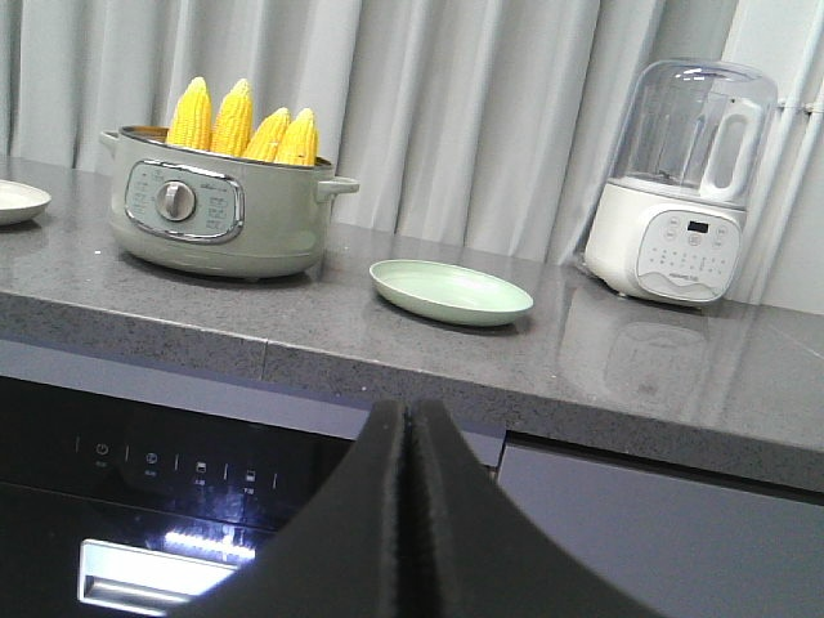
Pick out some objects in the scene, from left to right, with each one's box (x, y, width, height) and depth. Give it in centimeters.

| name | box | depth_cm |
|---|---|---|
| white plate | [0, 180, 52, 45] | 80.8 |
| gray-green cooking pot | [99, 126, 260, 152] | 63.2 |
| yellow corn cob | [166, 76, 45, 73] | 77.2 |
| yellow corn cob | [210, 79, 42, 77] | 80.2 |
| yellow corn cob | [243, 107, 48, 55] | 80.0 |
| yellow corn cob | [274, 108, 45, 58] | 77.7 |
| white plate | [370, 260, 163, 66] | 80.3 |
| white blender | [585, 59, 191, 246] | 94.2 |

